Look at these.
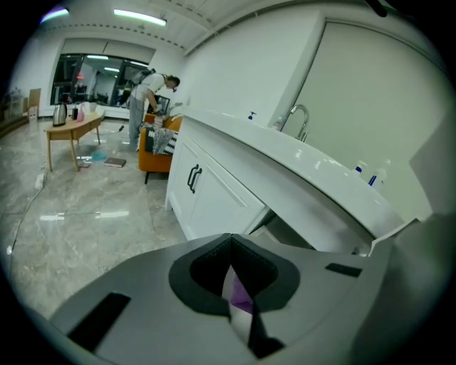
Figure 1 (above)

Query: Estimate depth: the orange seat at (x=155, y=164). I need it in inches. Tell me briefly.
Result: I'd estimate 34.3 in.
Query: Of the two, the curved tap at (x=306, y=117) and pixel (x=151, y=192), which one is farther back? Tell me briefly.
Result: The farther one is pixel (x=151, y=192).
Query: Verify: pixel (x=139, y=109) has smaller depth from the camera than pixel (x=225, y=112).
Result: nope
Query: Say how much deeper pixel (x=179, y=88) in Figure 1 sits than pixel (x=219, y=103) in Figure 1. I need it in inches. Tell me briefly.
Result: Pixel (x=179, y=88) in Figure 1 is farther by 42.0 in.
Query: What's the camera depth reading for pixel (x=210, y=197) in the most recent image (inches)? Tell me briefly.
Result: It's 14.9 in away.
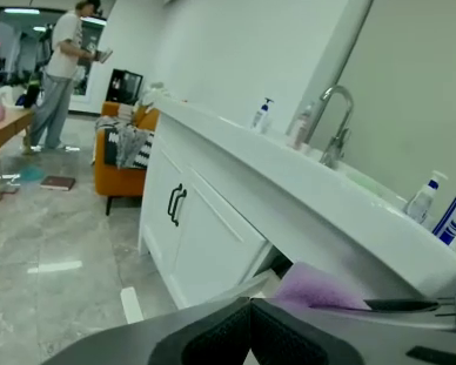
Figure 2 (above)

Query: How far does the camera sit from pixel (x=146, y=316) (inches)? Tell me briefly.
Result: About 23.4 in.
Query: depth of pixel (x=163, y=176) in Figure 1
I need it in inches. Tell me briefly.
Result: 45.4 in from the camera.
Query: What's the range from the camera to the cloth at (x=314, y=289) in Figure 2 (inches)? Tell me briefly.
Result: 4.2 in.
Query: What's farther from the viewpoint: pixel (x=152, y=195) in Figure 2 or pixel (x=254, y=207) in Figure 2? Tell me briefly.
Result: It would be pixel (x=152, y=195) in Figure 2.
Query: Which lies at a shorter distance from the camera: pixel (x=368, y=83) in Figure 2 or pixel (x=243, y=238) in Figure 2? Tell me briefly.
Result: Pixel (x=243, y=238) in Figure 2 is in front.
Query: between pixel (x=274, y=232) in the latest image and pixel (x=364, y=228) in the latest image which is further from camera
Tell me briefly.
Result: It would be pixel (x=274, y=232) in the latest image.
